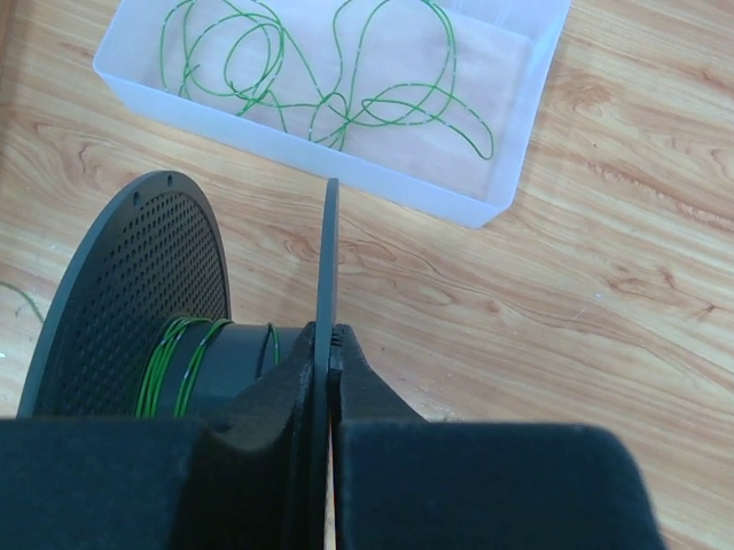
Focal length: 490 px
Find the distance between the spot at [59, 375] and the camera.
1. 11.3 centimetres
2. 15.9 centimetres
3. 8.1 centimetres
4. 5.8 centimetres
1.
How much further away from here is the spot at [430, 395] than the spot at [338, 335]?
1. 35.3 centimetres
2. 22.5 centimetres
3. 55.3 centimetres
2.
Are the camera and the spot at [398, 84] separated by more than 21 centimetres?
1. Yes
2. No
1.
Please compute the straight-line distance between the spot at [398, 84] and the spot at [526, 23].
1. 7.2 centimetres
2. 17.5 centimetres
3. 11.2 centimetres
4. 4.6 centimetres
3.
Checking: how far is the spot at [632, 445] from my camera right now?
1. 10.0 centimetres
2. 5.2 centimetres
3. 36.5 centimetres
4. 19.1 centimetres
3.
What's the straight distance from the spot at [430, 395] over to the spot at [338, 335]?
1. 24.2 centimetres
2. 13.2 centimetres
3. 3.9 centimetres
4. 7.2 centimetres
1.
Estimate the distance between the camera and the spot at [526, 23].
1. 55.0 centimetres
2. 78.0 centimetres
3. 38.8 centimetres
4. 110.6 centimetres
3.
